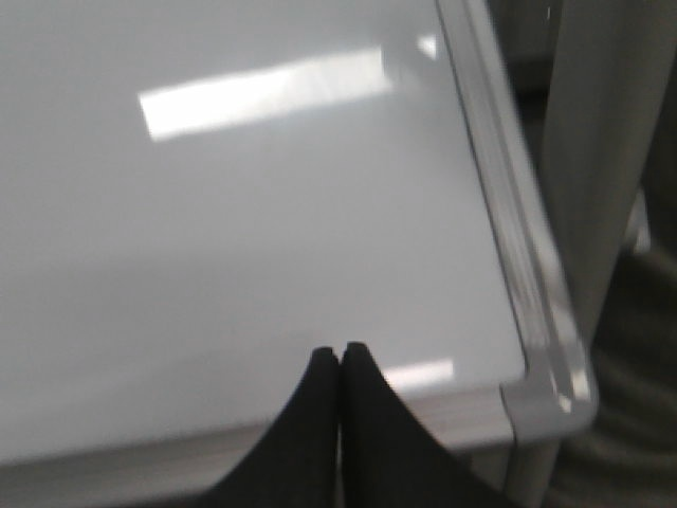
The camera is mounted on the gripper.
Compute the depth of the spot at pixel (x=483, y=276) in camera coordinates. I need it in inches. roughly 7.2 in
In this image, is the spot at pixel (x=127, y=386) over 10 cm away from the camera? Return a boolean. true
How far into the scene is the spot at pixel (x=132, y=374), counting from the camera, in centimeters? roughly 17.4 cm
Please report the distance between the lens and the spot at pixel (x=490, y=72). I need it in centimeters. roughly 20.1 cm
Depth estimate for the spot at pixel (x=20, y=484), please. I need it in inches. roughly 6.5 in
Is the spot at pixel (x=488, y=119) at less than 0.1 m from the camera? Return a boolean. false
